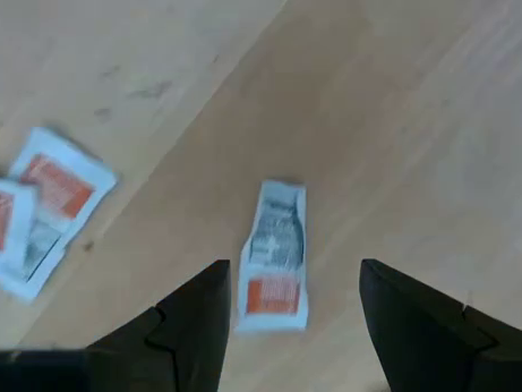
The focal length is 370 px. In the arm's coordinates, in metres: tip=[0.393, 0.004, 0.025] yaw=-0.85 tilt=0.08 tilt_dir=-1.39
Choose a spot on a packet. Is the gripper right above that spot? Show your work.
Packet: pixel (273, 277)
Spot straight below the gripper: (283, 235)
Gap right in the picture ≈ -0.004 m
Gap up in the picture ≈ -0.018 m
Picture right, in the arm's axes = (cos(yaw), sin(yaw)) = (cos(-0.85), sin(-0.85)) = (0.660, -0.751)
Picture up, in the arm's axes = (-sin(yaw), cos(yaw)) = (0.751, 0.660)
Move = gap right · picture right + gap up · picture up = -0.004 · (0.660, -0.751) + (-0.018) · (0.751, 0.660) = (-0.016, -0.009) m
New position = tip + move = (0.393, 0.004) + (-0.016, -0.009) = (0.377, -0.005) m
Distance to move = √((-0.016)² + (-0.009)²) = 0.018 m
Lined up (within 0.02 m)? 0.018 < 0.02, so yes
